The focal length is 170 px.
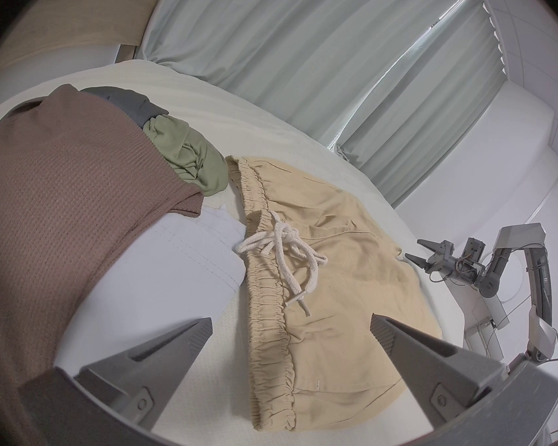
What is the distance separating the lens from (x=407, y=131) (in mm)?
1219

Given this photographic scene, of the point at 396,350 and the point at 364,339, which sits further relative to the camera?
the point at 364,339

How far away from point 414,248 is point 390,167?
3.916 feet

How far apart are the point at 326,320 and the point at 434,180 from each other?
2334 millimetres

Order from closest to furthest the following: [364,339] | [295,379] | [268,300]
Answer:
[295,379] → [268,300] → [364,339]

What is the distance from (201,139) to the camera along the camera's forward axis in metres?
0.19

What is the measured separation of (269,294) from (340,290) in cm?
10.3

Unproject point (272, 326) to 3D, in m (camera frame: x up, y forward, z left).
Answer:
(-0.078, 0.116, 0.006)

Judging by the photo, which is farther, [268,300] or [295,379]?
[268,300]

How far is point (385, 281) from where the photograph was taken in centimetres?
27.0

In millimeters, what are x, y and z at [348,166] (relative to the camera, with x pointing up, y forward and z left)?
(422, 1167, -504)

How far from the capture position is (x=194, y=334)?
0.230 feet

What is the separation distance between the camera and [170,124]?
175 mm

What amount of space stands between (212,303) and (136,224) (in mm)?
71

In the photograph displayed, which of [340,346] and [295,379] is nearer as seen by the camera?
[295,379]

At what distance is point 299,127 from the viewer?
114.0cm

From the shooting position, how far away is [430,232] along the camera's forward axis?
5.079 ft

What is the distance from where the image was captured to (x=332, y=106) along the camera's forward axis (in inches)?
41.03

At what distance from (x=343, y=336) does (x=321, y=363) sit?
0.05 metres

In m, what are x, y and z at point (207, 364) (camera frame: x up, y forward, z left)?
(-0.090, 0.084, 0.047)

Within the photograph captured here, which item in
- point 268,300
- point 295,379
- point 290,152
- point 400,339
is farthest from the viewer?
point 290,152

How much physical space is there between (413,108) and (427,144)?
0.51 meters

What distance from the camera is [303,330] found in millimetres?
124
